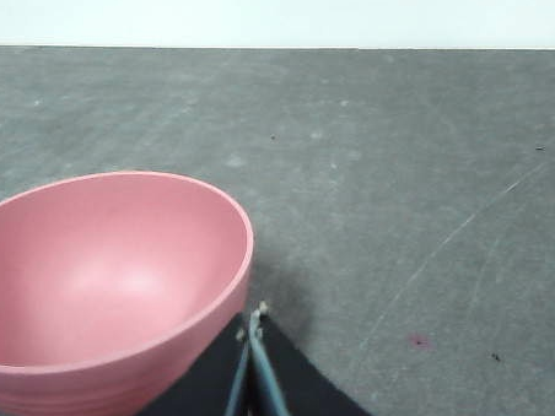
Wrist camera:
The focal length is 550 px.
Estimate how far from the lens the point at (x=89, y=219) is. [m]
~0.311 m
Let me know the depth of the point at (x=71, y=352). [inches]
~11.2 in
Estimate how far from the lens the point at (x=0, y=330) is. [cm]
~26.9 cm
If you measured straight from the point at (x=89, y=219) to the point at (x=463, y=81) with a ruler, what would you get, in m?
~0.452 m
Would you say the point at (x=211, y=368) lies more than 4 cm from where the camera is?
Yep
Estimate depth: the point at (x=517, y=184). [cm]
~42.2 cm
